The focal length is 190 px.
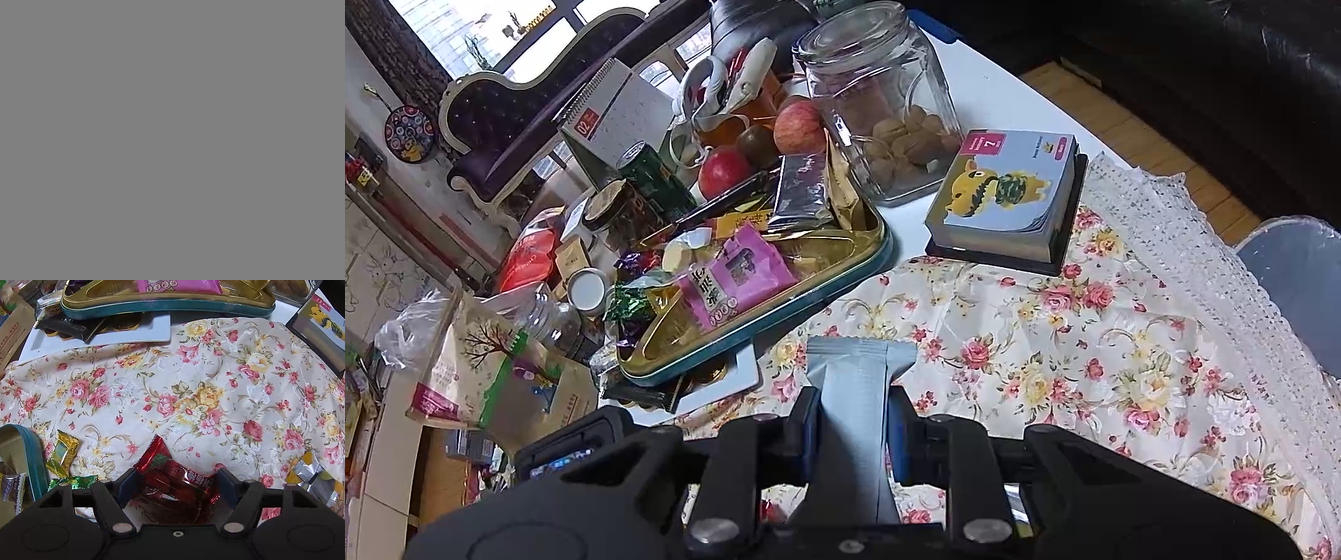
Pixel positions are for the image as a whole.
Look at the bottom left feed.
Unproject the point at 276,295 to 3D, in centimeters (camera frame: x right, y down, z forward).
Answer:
(18.8, -23.2, 25.1)

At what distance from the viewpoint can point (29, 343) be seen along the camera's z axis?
215 mm

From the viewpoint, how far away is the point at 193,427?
0.190m

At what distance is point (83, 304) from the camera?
170 mm

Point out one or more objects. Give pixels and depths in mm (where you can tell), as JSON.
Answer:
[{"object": "green candy", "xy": [73, 482]}, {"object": "floral tablecloth", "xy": [202, 394], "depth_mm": 198}, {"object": "silver-yellow packet", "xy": [311, 478], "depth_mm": 158}, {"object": "white tray", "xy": [126, 336], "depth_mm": 206}, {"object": "teal-rimmed gold tin", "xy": [29, 455], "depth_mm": 152}, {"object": "gold candy", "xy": [63, 455], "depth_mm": 168}]

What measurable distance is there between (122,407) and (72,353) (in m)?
0.092

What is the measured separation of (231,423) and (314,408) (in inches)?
5.04

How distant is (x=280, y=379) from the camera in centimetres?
20.0

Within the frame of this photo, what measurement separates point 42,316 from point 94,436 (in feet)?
0.685

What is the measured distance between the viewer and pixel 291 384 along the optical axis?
7.81 inches

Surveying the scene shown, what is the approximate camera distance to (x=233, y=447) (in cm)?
17.8

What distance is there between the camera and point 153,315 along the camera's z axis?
0.704ft

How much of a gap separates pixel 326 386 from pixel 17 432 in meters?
0.425

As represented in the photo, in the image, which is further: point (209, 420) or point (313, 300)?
point (313, 300)

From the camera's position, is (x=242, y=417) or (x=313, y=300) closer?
(x=242, y=417)

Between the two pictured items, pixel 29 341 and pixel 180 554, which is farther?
pixel 29 341

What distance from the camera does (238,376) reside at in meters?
0.202

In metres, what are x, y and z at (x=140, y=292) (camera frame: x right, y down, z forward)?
(-0.042, -0.162, 0.198)
